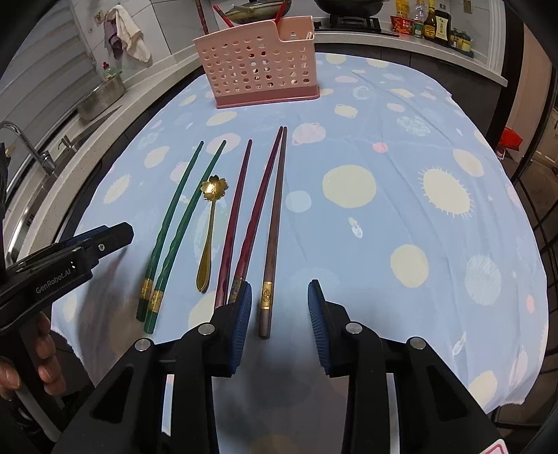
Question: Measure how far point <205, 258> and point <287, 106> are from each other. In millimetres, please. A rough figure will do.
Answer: approx 254 millimetres

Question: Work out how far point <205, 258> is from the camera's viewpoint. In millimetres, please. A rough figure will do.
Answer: 173 millimetres or so.

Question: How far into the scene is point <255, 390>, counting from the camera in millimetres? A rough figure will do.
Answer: Estimated at 114 millimetres.

